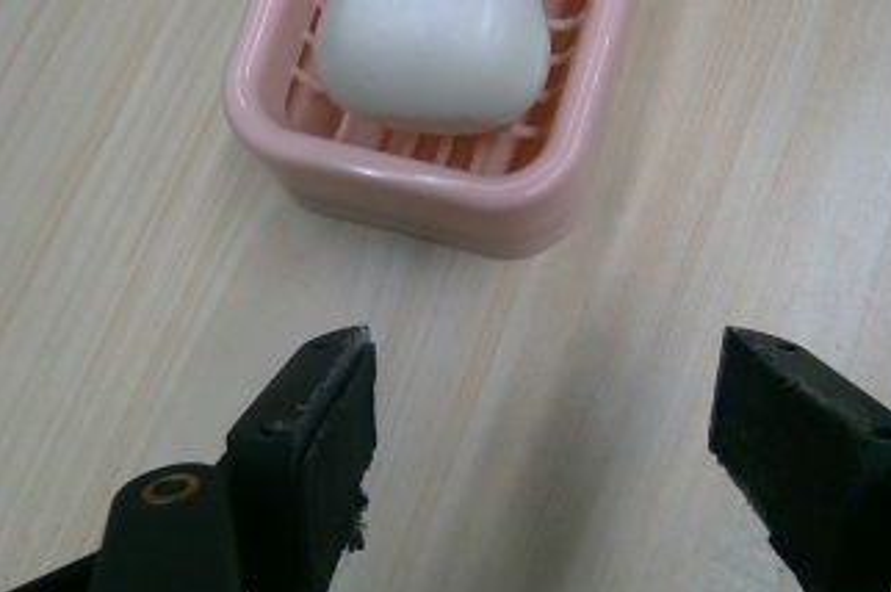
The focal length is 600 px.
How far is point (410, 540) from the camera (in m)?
0.149
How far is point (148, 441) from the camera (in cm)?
15.8
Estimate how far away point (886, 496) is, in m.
0.068
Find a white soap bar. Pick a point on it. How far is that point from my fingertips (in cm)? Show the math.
Where the fingertips would meet: at (544, 372), depth ~ 11.4 cm
White soap bar: at (433, 65), depth ~ 12.0 cm
Forward = object depth - fingertip depth = 12.0 - 11.4 = 0.6 cm
Right of the fingertips ~ -2.2 cm
Down from the fingertips ~ -6.1 cm
Distance = sqrt(forward**2 + right**2 + down**2) = sqrt(0.6**2 + (-2.2)**2 + (-6.1)**2) = 6.5 cm
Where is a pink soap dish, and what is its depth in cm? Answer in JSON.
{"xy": [482, 192], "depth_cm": 12.6}
